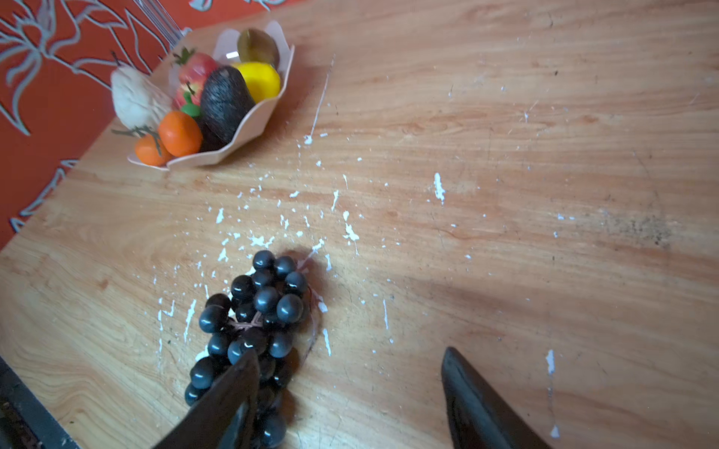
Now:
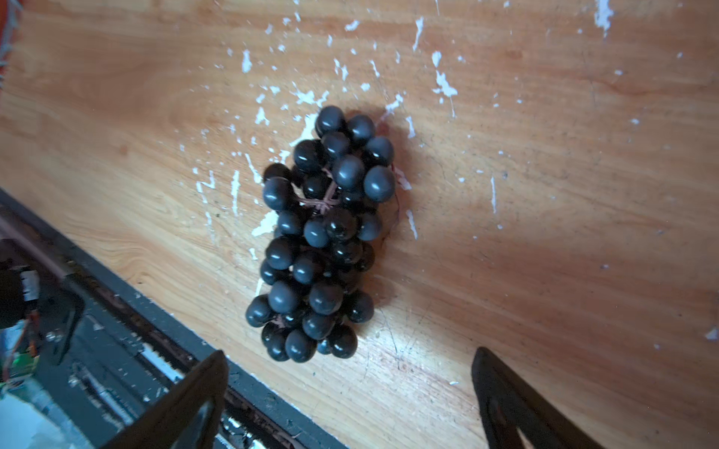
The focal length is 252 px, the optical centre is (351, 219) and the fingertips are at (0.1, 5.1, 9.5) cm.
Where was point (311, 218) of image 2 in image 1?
[236, 339]
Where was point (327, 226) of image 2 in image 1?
[241, 345]
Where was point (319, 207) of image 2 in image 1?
[246, 329]
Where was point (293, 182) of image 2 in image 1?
[231, 308]
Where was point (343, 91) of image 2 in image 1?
[284, 237]
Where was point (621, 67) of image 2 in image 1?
[454, 222]
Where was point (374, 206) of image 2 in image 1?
[286, 327]
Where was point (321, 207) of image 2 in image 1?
[247, 329]
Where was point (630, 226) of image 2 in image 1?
[479, 336]
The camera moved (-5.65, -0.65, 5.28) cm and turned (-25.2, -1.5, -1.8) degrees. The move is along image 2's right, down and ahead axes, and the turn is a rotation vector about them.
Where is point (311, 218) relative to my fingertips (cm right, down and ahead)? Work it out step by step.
In image 1: (236, 339)
Lens distortion: small
With the camera's turn undone = (236, 339) rotated by (25.2, 1.5, 1.8) degrees = (253, 217)
Disparity in x = 253 − 311 = -58 px
Pixels from centre = 253 − 351 = -98 px
Depth = (focal length × move right − pixels from centre × move ahead) / disparity = (252 × (-5.65) − (-98) × 5.28) / (-58) = (-1423.8 − (-517.44)) / (-58) = -906.36 / (-58) = 15.6 cm
Right of the camera = (x − centre x) × depth / focal length = (311 − 351) × 15.6 / 252 = -2.5 cm
Down from the camera = (y − centre y) × depth / focal length = (218 − 219) × 15.6 / 252 = -0.1 cm
Offset = (right, down, depth) − fingertips = (-2.5, -0.1, 15.6) − (0.1, 5.1, 9.5) = (-2.6, -5.2, 6.1) cm
Between the fingers? no
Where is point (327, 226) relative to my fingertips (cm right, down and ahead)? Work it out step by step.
In image 1: (241, 345)
Lens distortion: small
With the camera's turn undone = (241, 345) rotated by (25.2, 1.5, 1.8) degrees = (258, 222)
Disparity in x = 258 − 327 = -69 px
Pixels from centre = 258 − 351 = -93 px
Depth = (focal length × move right − pixels from centre × move ahead) / disparity = (252 × (-5.65) − (-93) × 5.28) / (-69) = (-1423.8 − (-491.04)) / (-69) = -932.76 / (-69) = 13.5 cm
Right of the camera = (x − centre x) × depth / focal length = (327 − 351) × 13.5 / 252 = -1.3 cm
Down from the camera = (y − centre y) × depth / focal length = (226 − 219) × 13.5 / 252 = 0.4 cm
Offset = (right, down, depth) − fingertips = (-1.3, 0.4, 13.5) − (0.1, 5.1, 9.5) = (-1.4, -4.7, 4.0) cm
Between the fingers? no
